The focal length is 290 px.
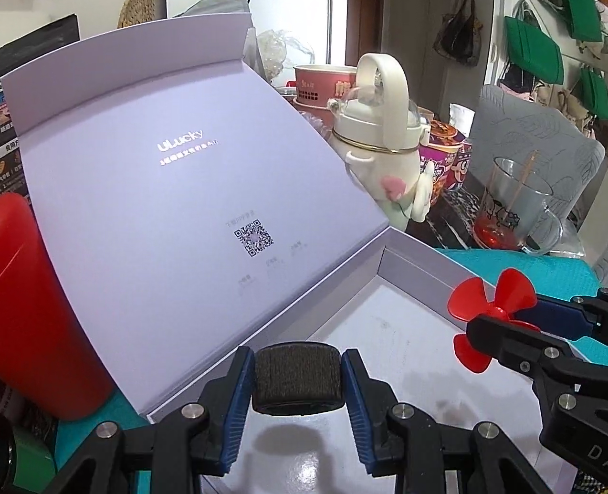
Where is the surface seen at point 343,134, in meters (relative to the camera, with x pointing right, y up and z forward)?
(0.034, 0.097, 0.237)

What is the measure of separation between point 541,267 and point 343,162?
272mm

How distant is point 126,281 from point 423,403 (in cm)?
20.4

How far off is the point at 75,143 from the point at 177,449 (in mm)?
199

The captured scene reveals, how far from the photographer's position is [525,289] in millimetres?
111

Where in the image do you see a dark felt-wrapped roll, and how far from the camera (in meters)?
(297, 379), 0.104 meters

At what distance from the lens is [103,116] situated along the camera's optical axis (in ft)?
0.539

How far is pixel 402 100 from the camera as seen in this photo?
194 mm

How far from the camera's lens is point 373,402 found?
7.9cm

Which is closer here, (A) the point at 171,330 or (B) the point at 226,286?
(A) the point at 171,330

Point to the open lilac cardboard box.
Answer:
(411, 357)

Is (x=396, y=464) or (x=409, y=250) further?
(x=409, y=250)

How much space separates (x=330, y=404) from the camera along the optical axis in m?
0.104

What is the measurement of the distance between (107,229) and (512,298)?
0.705ft

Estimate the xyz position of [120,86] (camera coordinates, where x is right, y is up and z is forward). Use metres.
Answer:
(-0.146, 0.137, 0.179)

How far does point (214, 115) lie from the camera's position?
0.203 metres

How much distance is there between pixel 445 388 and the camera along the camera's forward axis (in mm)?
180

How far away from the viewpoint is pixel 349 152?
0.762 ft

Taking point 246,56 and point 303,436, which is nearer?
point 303,436
